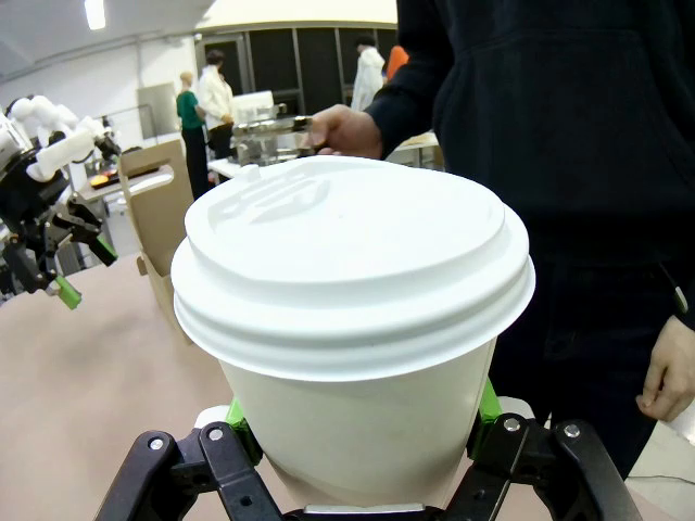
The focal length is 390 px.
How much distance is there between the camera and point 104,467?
0.885 feet

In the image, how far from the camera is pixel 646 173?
225mm

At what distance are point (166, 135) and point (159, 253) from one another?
19.620ft

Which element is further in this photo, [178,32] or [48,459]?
[178,32]

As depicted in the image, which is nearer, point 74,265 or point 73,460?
point 73,460

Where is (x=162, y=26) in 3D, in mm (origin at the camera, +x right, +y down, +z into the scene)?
(-2699, -3547, 4571)

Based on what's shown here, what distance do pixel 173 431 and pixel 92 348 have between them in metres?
0.229

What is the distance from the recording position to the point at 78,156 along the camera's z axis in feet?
1.095

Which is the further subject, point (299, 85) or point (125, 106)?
point (299, 85)

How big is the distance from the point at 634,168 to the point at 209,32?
21.514 ft

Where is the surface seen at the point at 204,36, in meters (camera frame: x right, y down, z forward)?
(-2.225, -3.640, 5.163)

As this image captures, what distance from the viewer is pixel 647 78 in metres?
0.200

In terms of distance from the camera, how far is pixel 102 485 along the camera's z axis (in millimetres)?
251

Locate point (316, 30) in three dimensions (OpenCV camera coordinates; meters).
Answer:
(-0.530, -4.111, 5.967)

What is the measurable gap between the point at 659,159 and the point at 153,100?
21.049 feet

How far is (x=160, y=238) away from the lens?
1.548 feet

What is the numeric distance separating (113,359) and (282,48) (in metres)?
6.626

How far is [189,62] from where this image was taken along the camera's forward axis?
527.1cm

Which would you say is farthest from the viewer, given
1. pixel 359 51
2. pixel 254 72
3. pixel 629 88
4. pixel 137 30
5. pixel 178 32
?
pixel 254 72

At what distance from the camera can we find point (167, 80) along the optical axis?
5191 millimetres

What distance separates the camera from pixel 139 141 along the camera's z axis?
5.269 meters

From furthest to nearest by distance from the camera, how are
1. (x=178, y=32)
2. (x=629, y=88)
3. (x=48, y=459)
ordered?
(x=178, y=32) → (x=48, y=459) → (x=629, y=88)

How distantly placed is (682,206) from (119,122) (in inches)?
252.87
